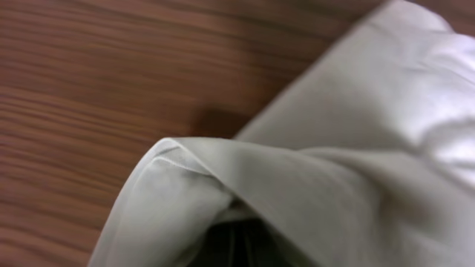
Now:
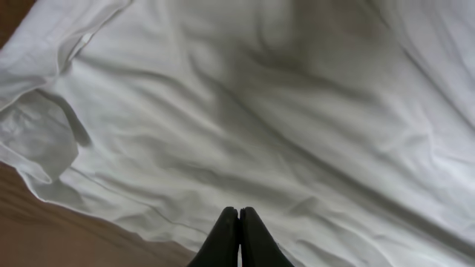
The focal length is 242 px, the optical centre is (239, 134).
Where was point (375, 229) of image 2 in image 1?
out of view
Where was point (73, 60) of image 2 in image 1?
out of view
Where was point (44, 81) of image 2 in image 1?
out of view
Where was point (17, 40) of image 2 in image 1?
out of view
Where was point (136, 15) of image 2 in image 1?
out of view
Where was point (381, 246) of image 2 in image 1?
out of view
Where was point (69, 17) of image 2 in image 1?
out of view
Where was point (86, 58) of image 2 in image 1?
out of view
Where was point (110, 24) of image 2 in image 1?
out of view
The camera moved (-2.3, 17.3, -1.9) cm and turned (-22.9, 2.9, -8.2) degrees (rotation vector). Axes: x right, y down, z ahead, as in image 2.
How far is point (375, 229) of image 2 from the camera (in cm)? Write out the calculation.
Match in image 1: out of view, so can't triangulate
Depth by eye ~ 16.9 cm
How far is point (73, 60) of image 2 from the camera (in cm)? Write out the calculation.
Match in image 1: out of view, so can't triangulate
Depth by eye ~ 15.2 cm
